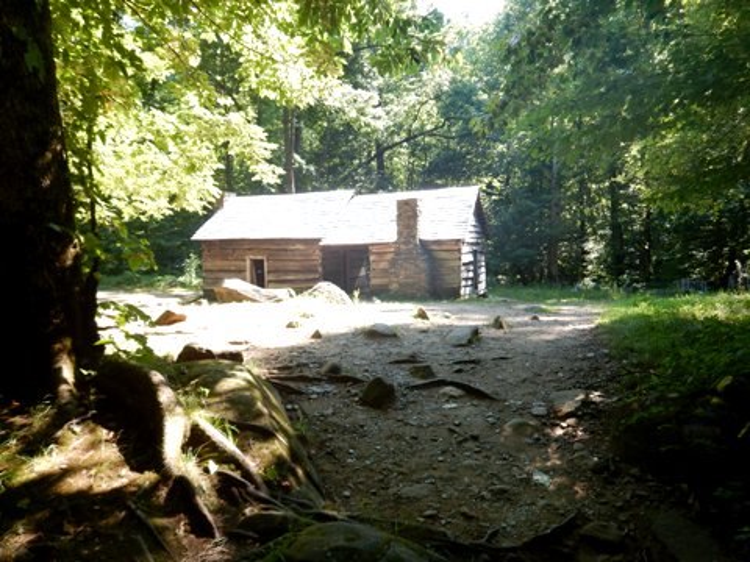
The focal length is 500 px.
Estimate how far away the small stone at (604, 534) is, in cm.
358.5
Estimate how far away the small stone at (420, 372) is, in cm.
693.4
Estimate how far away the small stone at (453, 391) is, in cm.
627.7
